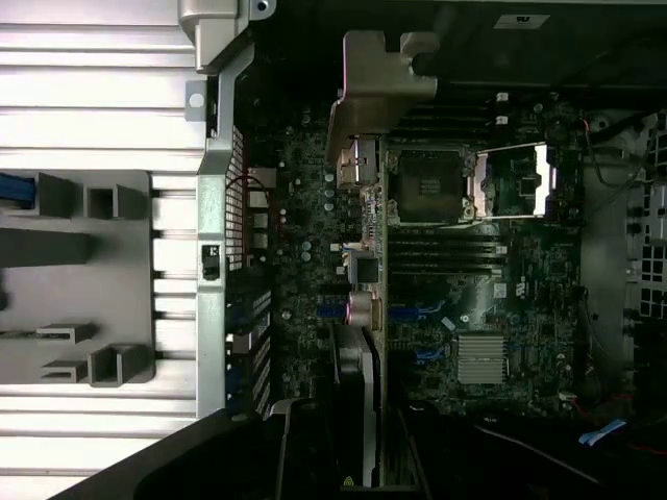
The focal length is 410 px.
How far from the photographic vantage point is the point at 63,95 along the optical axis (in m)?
0.396

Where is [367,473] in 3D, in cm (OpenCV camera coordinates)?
(1.0, 6.5, 12.2)

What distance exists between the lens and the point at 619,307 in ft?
1.291

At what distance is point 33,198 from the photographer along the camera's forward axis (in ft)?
1.168

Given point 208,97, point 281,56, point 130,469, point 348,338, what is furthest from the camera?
point 281,56

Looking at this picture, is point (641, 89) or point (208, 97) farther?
point (641, 89)

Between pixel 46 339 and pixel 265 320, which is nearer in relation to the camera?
pixel 265 320

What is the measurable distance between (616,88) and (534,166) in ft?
0.402

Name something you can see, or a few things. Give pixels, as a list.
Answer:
- gpu (378, 292)

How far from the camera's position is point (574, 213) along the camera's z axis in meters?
0.377

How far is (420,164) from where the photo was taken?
375 mm

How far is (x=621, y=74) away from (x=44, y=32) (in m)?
0.532

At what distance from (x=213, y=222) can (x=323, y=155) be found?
0.575ft

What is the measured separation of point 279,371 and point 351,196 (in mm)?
176

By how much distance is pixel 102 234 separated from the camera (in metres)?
0.395

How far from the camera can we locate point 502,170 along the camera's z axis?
37.8 cm

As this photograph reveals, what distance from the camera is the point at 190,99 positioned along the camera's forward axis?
0.801 ft

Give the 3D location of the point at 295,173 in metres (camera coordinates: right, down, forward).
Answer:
(-0.034, -0.075, 0.379)
